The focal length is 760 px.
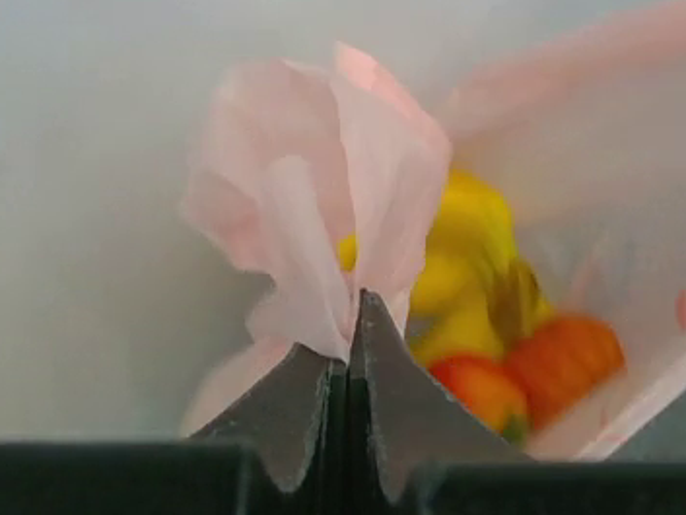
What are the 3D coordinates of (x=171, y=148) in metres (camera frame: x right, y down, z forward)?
(-0.089, -0.057, 0.399)

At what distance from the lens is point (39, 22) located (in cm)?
31.3

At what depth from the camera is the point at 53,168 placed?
0.374m

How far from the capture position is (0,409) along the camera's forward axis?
506 millimetres

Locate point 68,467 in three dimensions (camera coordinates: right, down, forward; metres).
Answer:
(-0.012, 0.009, 0.035)

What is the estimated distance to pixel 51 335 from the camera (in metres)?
0.471

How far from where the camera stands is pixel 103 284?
18.00 inches

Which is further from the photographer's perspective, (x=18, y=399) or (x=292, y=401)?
(x=18, y=399)

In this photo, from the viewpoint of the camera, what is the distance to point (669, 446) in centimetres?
57.6

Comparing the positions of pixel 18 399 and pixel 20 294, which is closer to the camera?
pixel 20 294

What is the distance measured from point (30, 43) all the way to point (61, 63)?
0.66 inches

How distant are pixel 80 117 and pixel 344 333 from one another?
0.277 meters

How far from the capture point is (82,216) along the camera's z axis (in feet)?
1.335

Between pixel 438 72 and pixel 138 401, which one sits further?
pixel 138 401

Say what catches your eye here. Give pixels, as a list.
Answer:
- red fruit (475, 387)
- orange fruit (566, 358)

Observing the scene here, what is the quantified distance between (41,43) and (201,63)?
0.074 m

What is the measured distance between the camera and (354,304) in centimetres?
13.4
